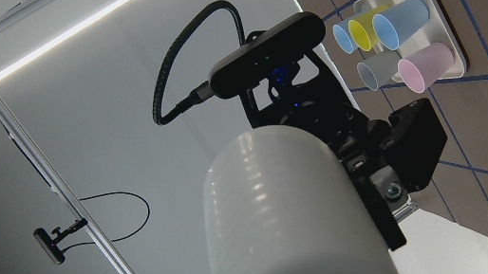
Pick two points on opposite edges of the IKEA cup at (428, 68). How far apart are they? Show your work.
Actual size ~ 6.5 cm
Opposite edges: (420, 50), (435, 81)
Size in pixels = sqrt((435 - 420)**2 + (81 - 50)**2) = 34 px
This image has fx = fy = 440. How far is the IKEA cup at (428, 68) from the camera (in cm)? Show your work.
Depth = focal length * actual size / size in pixels = 440 * 6.5 / 34 = 84.1 cm
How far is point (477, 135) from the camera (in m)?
0.939
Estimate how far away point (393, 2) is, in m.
0.912
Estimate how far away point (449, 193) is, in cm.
125.1
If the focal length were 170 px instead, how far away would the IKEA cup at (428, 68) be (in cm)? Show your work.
Depth = focal length * actual size / size in pixels = 170 * 6.5 / 34 = 32.5 cm
